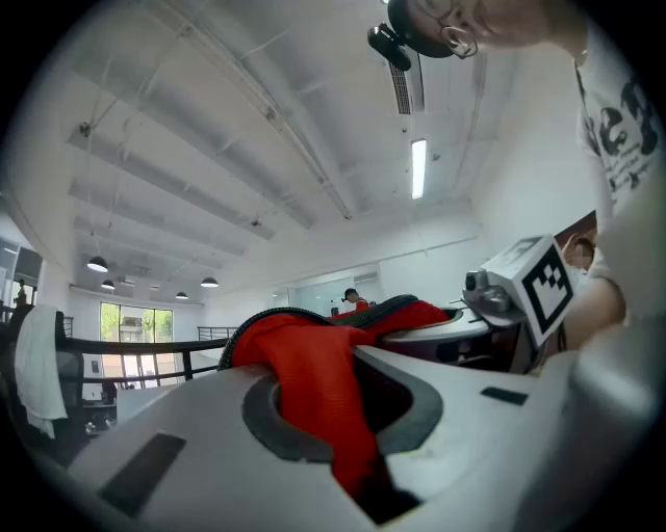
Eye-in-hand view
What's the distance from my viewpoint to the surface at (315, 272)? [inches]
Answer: That's 162.4 in.
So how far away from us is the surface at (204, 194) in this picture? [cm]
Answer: It's 267.9 cm away.
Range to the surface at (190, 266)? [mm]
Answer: Estimated at 4698 mm.
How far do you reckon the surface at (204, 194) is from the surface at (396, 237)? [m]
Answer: It comes to 4.515 m.
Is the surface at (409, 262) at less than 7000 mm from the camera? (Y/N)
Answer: Y
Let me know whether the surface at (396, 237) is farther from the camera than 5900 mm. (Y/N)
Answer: N
